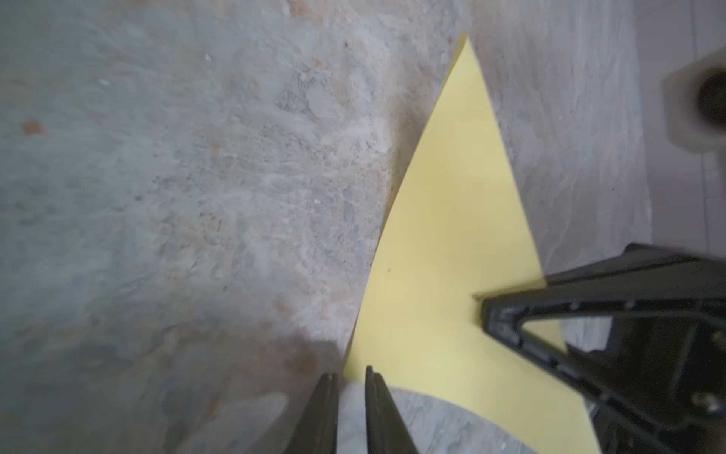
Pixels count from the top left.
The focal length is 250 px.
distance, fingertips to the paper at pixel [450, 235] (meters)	0.073
